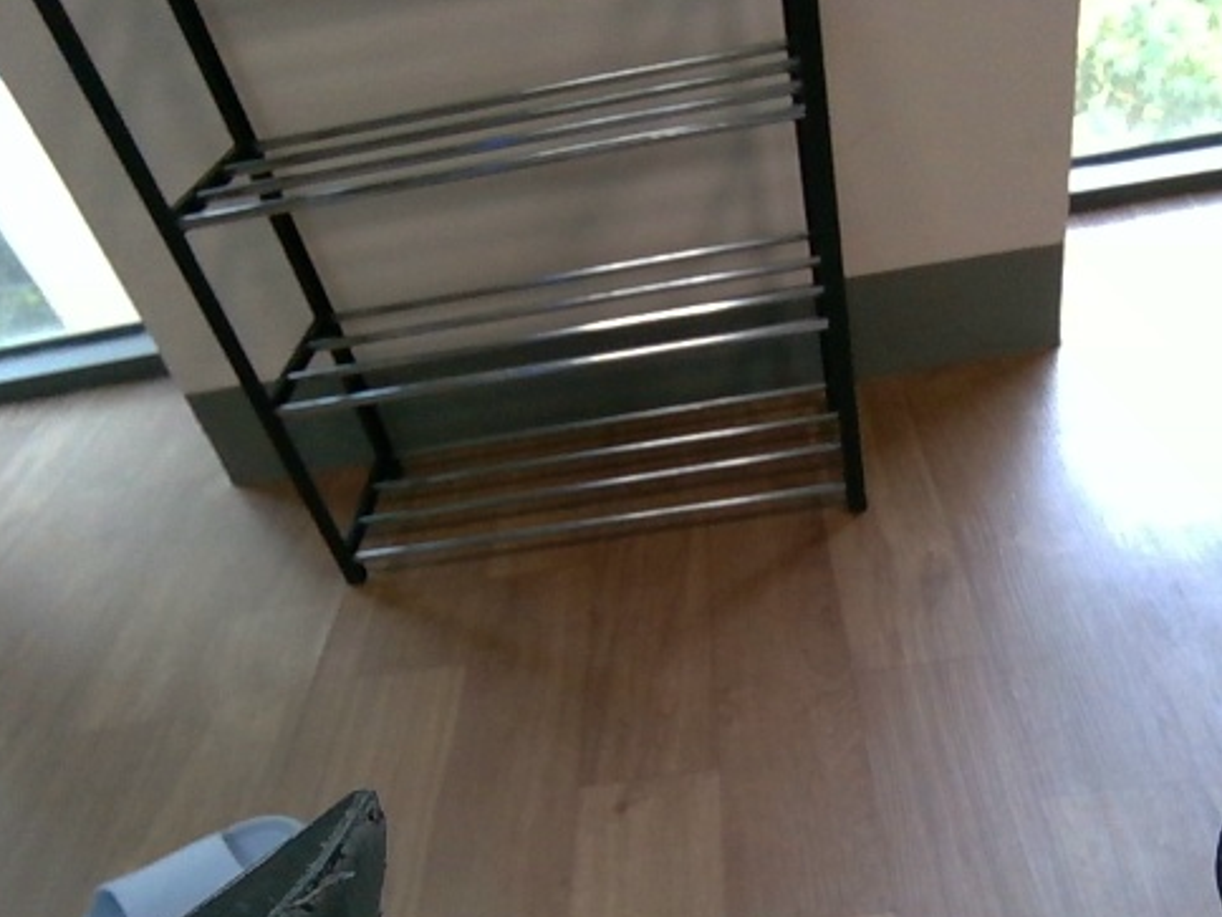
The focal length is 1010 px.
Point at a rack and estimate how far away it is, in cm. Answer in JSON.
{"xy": [751, 448], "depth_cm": 104.1}
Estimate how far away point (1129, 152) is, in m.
1.353
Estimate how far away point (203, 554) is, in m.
1.034
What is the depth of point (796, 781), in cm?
70.4
